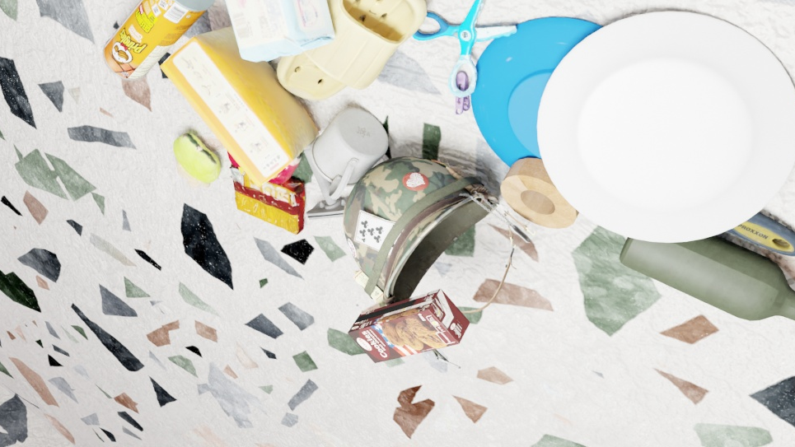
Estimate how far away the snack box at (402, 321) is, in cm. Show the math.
Edge pixels: (357, 344), (463, 313)
Real size ≈ 12.3 cm
Apparent size = √((463 − 357)² + (344 − 313)²) = 110 px
Focal length ≈ 760 px
Depth = focal length × real size / apparent size = 760 × 12.3 / 110 = 85.0 cm
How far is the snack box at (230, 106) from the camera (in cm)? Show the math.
Edge pixels: (192, 37), (292, 162)
Real size ≈ 20.8 cm
Apparent size = √((292 − 192)² + (162 − 37)²) = 160 px
Depth = focal length × real size / apparent size = 760 × 20.8 / 160 = 98.8 cm
